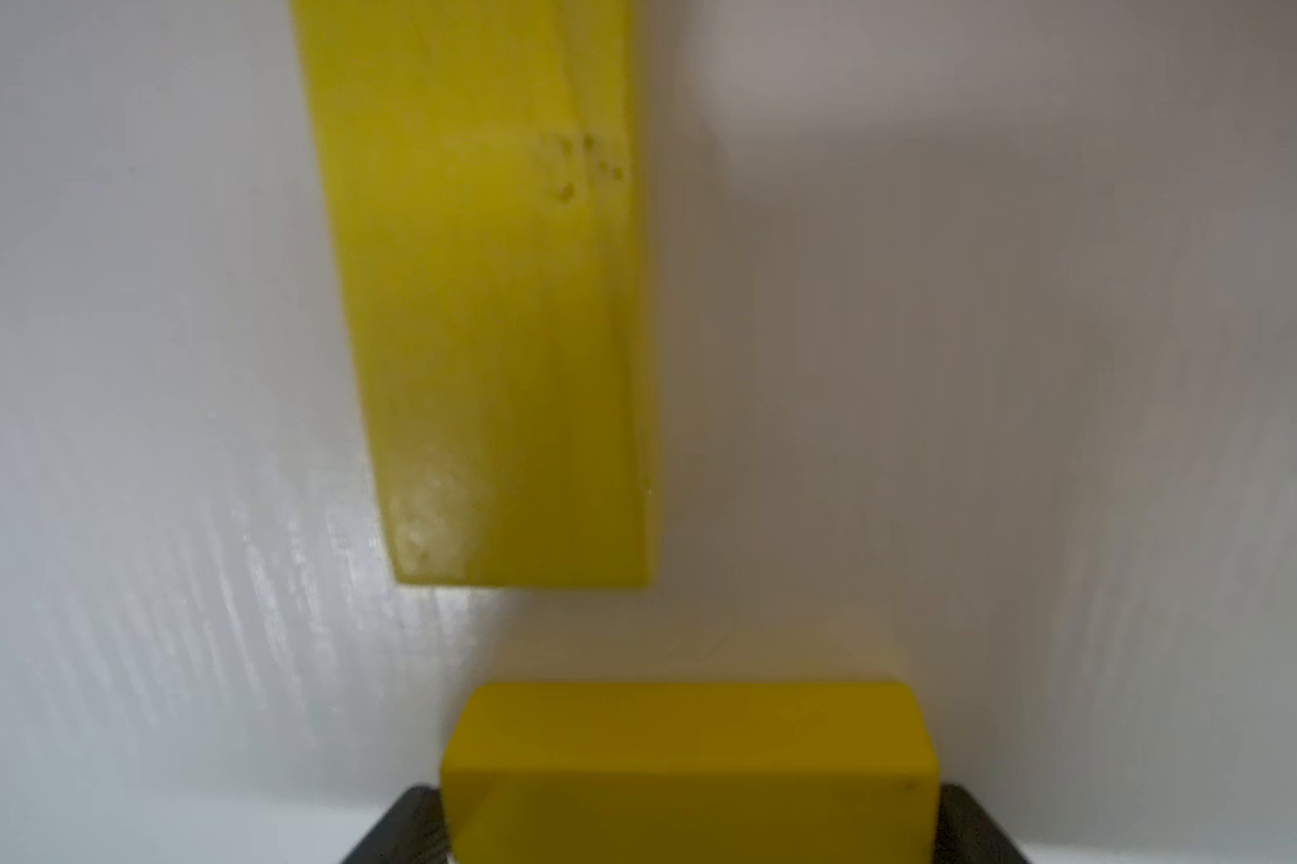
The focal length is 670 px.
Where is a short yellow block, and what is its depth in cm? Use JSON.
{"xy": [688, 860], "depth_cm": 8.3}
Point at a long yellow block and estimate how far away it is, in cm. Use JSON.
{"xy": [485, 225], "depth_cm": 6.6}
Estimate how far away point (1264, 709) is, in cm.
9.4
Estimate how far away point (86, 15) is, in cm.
6.9
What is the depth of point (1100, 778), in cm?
9.8
